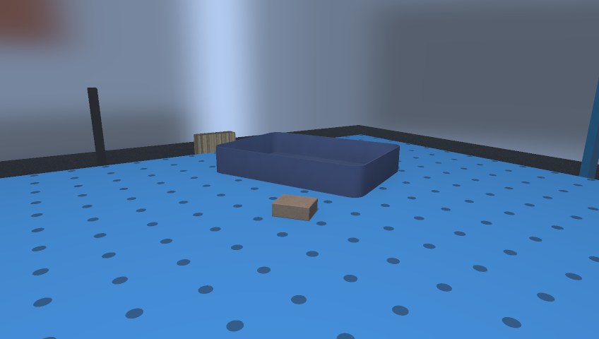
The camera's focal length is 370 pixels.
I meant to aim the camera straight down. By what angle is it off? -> 75 deg
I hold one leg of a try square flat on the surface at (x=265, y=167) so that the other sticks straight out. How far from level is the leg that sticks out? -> 0 deg
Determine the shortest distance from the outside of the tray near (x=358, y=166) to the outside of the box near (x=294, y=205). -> 7.6 cm
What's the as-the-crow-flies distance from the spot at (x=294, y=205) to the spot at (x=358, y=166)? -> 13.2 cm
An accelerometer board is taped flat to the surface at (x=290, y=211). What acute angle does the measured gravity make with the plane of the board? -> 0 deg
